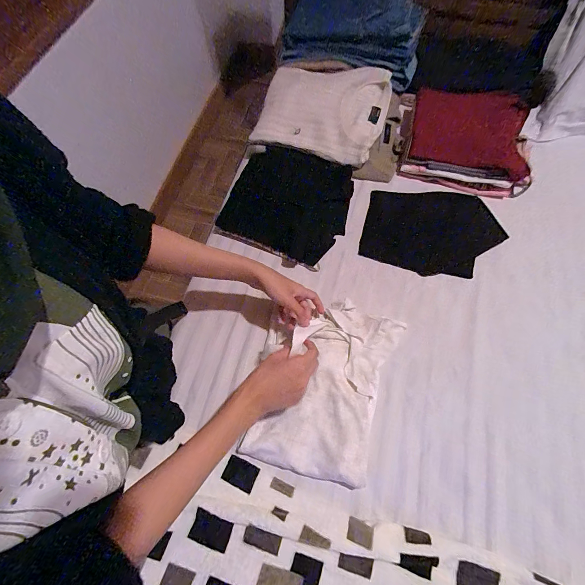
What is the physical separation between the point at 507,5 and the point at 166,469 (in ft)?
3.908

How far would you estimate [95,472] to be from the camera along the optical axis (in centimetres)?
22.8

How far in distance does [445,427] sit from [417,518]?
142 mm

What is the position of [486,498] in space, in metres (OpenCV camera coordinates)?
(0.291, 0.309, 0.448)

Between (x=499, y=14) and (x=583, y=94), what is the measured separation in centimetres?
34.4

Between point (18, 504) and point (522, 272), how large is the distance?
0.727 meters

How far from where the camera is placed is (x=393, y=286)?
0.574m

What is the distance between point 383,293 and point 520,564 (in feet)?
1.379

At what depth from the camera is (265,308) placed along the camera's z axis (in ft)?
1.838

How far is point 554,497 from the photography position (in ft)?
1.460

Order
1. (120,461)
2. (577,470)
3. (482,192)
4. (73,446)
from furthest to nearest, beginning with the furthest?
(482,192) → (577,470) → (120,461) → (73,446)

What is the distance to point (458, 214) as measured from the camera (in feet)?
1.950

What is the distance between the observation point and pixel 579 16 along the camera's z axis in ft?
1.968

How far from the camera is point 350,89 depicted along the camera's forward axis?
659 mm

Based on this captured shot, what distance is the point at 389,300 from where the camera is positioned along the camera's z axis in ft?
1.835

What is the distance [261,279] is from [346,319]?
7.04 inches

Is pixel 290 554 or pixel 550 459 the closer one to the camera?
pixel 290 554

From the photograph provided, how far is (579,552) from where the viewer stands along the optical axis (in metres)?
0.409

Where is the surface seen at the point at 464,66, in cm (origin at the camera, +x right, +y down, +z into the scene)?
(56.6, -74.5, 98.6)

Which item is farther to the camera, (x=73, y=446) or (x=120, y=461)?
(x=120, y=461)

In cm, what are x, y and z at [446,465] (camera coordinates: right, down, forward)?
(24.4, 27.3, 47.3)

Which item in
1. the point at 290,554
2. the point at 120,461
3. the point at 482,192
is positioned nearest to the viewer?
the point at 120,461

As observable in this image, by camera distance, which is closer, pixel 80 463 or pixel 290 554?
pixel 80 463
